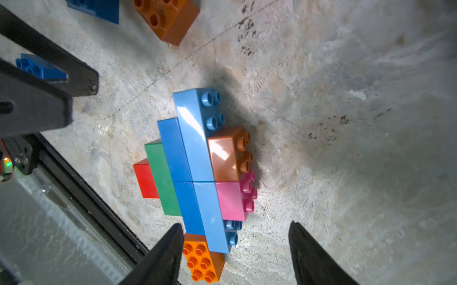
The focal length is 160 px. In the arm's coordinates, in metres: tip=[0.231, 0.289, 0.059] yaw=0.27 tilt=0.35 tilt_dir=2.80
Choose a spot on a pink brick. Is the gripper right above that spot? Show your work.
Pink brick: pixel (237, 194)
Where the gripper would land: (241, 206)
Gap right in the picture: about -0.004 m
Gap up in the picture: about 0.009 m
Picture right, in the arm's axes = (cos(yaw), sin(yaw)) = (cos(0.27), sin(0.27)) = (0.964, 0.267)
Picture up, in the arm's axes = (-sin(yaw), cos(yaw)) = (-0.267, 0.964)
Move = gap right * picture right + gap up * picture up = -0.004 * (0.964, 0.267) + 0.009 * (-0.267, 0.964) = (-0.006, 0.008) m
New position = tip + move = (0.231, 0.289) + (-0.006, 0.008) = (0.225, 0.297) m
Length of the move = sqrt((-0.006)^2 + 0.008^2) = 0.010 m
Lined up (within 0.02 m)? 0.010 < 0.02, so yes
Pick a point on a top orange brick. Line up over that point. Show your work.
Top orange brick: pixel (169, 16)
Where the gripper would land: (241, 206)
Gap right in the picture: about -0.057 m
Gap up in the picture: about 0.123 m
Picture right, in the arm's axes = (cos(yaw), sin(yaw)) = (cos(0.27), sin(0.27)) = (0.964, 0.267)
Picture up, in the arm's axes = (-sin(yaw), cos(yaw)) = (-0.267, 0.964)
Move = gap right * picture right + gap up * picture up = -0.057 * (0.964, 0.267) + 0.123 * (-0.267, 0.964) = (-0.088, 0.103) m
New position = tip + move = (0.231, 0.289) + (-0.088, 0.103) = (0.143, 0.392) m
Length of the move = sqrt((-0.088)^2 + 0.103^2) = 0.135 m
Lined up already (within 0.02 m)? 0.135 >= 0.02, so no
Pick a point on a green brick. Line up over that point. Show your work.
Green brick: pixel (154, 147)
Where the gripper would land: (241, 206)
Gap right in the picture: about -0.072 m
Gap up in the picture: about 0.036 m
Picture right, in the arm's axes = (cos(yaw), sin(yaw)) = (cos(0.27), sin(0.27)) = (0.964, 0.267)
Picture up, in the arm's axes = (-sin(yaw), cos(yaw)) = (-0.267, 0.964)
Move = gap right * picture right + gap up * picture up = -0.072 * (0.964, 0.267) + 0.036 * (-0.267, 0.964) = (-0.079, 0.015) m
New position = tip + move = (0.231, 0.289) + (-0.079, 0.015) = (0.152, 0.304) m
Length of the move = sqrt((-0.079)^2 + 0.015^2) = 0.080 m
Lined up already (within 0.02 m)? 0.080 >= 0.02, so no
